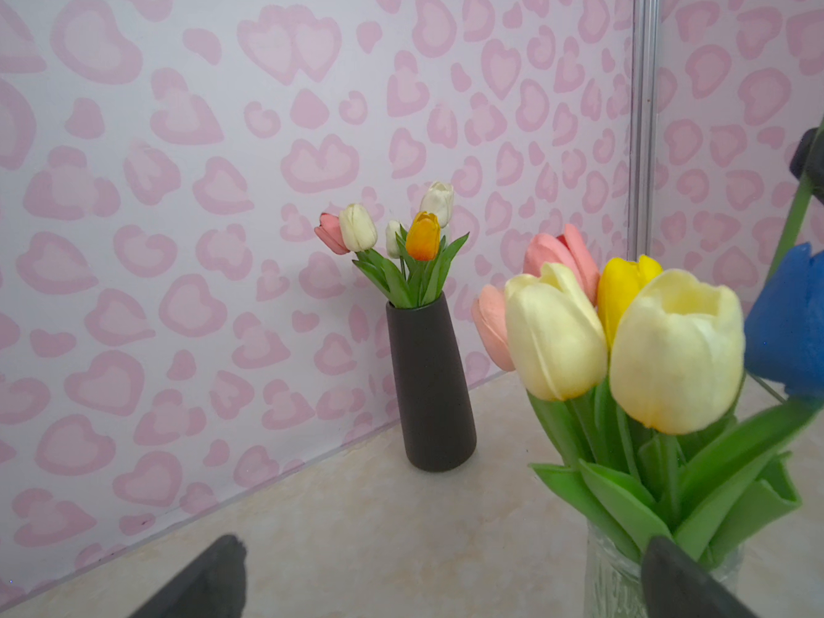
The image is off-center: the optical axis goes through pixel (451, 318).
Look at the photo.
- With axes x right, y down, z forward, give the vector in centimeters that goes from the camera to the green leaf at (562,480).
= [4.5, 5.4, 15.1]
- where's the black vase relative to the fingertips? xyz in centimeters, axes x right, y down, z forward
= [-1.2, -0.7, 38.7]
